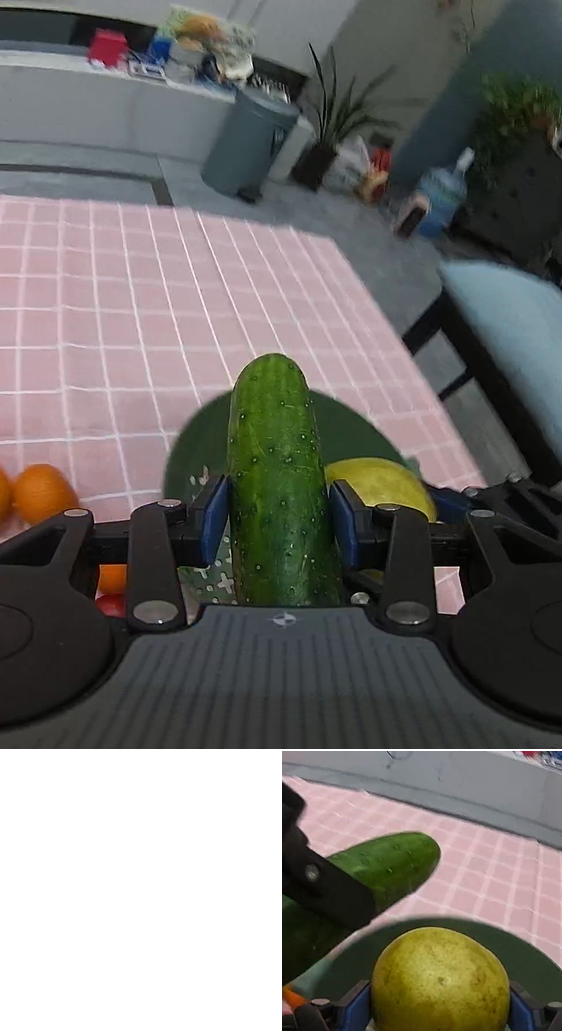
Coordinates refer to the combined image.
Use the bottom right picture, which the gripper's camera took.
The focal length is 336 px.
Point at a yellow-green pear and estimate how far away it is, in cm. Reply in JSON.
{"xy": [440, 996], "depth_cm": 10.6}
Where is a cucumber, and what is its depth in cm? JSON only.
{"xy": [301, 925], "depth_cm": 11.8}
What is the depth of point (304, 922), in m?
0.12
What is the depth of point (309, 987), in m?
0.20
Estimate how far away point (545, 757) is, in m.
1.63
